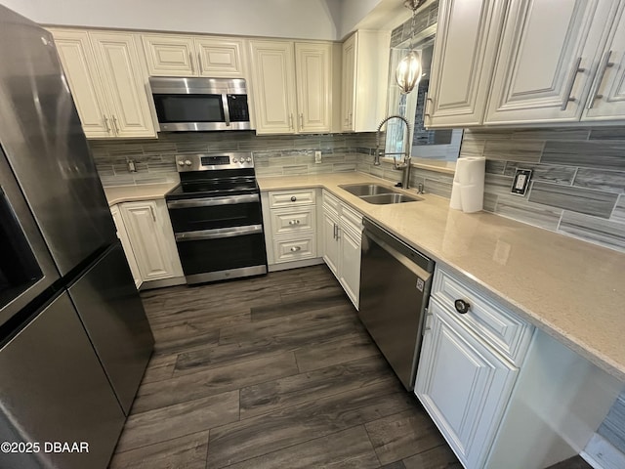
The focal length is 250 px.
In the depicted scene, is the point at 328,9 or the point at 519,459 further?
the point at 328,9

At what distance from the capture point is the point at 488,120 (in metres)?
1.08

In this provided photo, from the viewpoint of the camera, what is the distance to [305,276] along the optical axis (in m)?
2.67

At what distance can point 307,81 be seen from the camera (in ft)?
8.11

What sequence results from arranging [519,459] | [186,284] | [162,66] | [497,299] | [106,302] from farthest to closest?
[186,284]
[162,66]
[106,302]
[519,459]
[497,299]

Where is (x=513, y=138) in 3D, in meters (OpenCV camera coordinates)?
(1.03, -0.49, 1.30)

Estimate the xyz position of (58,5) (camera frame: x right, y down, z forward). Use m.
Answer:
(-1.89, -1.70, 1.88)

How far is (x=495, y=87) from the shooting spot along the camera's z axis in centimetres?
103

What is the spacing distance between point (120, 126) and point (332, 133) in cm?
200

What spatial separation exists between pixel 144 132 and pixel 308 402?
8.27 feet

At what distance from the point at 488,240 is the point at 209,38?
2599 mm

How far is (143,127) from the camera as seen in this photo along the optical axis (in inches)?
88.9

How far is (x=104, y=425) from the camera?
1.13 metres

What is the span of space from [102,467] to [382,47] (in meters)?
3.22

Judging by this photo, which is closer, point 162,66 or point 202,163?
point 162,66

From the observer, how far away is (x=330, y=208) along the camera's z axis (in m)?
2.32

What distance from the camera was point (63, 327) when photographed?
956 mm

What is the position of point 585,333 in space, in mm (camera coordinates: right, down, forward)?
(650, 236, 602)

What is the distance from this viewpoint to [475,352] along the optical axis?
2.99 ft

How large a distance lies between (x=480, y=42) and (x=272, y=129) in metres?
1.84

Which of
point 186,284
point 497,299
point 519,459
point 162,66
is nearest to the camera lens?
point 497,299

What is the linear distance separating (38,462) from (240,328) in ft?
3.98

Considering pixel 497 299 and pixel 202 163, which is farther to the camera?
pixel 202 163
